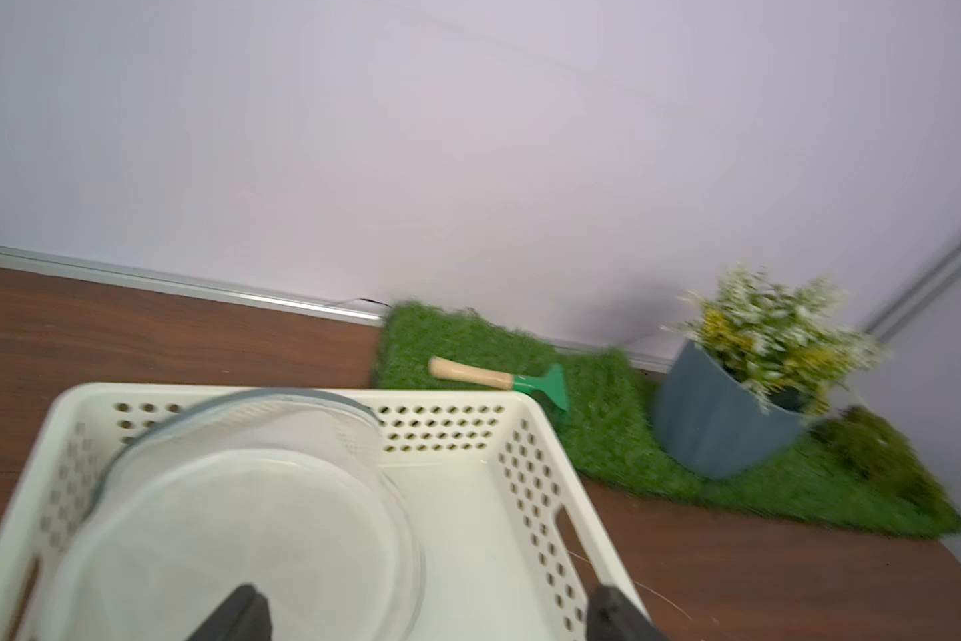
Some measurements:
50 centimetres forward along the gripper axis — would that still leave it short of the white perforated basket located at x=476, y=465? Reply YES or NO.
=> NO
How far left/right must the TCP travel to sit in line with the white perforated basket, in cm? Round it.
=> right: 5 centimetres
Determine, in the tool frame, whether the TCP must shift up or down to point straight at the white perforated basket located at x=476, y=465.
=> down
